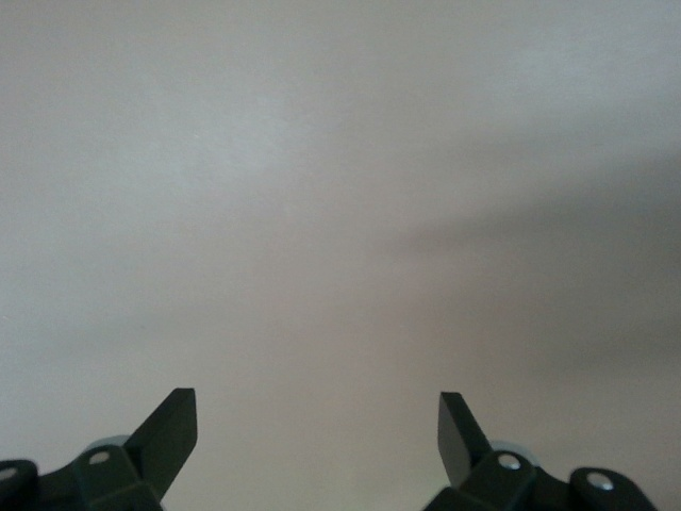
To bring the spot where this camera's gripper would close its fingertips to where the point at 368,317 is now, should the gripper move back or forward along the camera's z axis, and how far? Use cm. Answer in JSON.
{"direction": "forward", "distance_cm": 36.9}

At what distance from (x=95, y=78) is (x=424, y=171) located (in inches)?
15.72

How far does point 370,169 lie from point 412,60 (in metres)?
0.126

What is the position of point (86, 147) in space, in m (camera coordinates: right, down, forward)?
(-0.314, -0.137, 0.499)

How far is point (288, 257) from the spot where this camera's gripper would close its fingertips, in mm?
366

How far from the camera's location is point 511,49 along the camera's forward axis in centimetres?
44.2

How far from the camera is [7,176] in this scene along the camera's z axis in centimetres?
51.4

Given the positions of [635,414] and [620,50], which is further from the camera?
[635,414]

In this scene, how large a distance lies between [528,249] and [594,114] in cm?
16.5

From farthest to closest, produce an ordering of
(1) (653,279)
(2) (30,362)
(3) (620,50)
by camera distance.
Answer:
(2) (30,362)
(1) (653,279)
(3) (620,50)

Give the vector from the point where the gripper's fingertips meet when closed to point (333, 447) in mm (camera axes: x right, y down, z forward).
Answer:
(-4, 207, 425)

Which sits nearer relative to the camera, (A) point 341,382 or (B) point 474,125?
(B) point 474,125

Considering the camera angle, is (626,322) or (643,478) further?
(643,478)

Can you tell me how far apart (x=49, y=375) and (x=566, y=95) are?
2.509 ft

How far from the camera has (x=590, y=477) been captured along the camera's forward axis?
97 mm

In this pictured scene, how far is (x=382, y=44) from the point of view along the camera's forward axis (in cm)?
44.9

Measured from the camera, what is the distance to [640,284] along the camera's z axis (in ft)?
1.639

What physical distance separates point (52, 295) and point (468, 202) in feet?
1.831

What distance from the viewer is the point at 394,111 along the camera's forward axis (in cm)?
46.6

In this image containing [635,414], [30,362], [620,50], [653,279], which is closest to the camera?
[620,50]

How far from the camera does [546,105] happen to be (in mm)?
455

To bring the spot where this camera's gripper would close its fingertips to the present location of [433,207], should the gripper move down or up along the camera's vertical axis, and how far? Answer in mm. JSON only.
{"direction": "up", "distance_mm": 125}

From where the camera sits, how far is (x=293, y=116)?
475 mm

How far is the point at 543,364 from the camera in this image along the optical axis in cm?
53.5

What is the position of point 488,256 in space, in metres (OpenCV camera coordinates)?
(0.177, -0.005, 0.503)

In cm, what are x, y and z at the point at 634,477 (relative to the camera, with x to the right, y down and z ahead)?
(40.1, 29.9, 56.4)

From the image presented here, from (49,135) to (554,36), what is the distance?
59.4 cm
